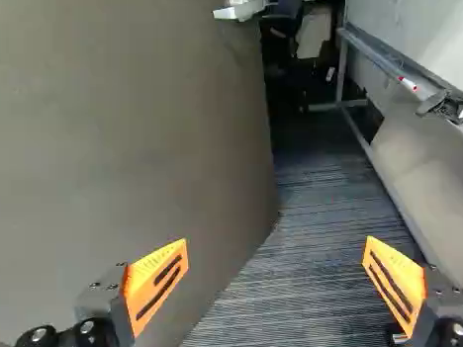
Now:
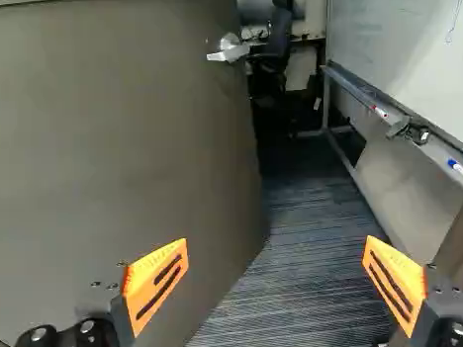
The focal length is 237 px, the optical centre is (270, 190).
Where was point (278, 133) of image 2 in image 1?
[288, 107]
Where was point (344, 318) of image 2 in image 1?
[357, 304]
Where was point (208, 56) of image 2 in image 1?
[215, 13]
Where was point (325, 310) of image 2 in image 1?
[338, 296]
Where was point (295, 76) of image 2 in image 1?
[306, 42]
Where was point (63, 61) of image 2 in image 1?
[37, 17]
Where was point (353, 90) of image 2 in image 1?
[376, 58]
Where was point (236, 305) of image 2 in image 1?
[245, 288]
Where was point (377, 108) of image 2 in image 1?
[405, 79]
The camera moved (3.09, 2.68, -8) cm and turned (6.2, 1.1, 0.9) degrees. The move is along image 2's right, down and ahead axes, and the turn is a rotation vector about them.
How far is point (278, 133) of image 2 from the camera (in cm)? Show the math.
In image 1: (288, 107)
Lens distortion: small
Corrected for the turn = (288, 107) rotated by (-6.2, -1.1, -0.9) degrees = (282, 135)
Disparity in x = 282 − 278 = 4 px, too small to triangulate
Depth by eye ≈ 251.2 cm
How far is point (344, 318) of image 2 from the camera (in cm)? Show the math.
In image 1: (357, 304)
Lens distortion: small
Corrected for the turn = (357, 304) rotated by (-6.2, -1.1, -0.9) degrees = (359, 335)
Disparity in y = 335 − 318 = 17 px
Pixels from centre = 335 − 190 = 145 px
Depth = (focal length × move down − pixels from centre × move ahead) / disparity = (237 × 2.68 − 145 × (-8)) / 17 = (635.16 − (-1160)) / 17 = 1795.16 / 17 = 105.6 cm
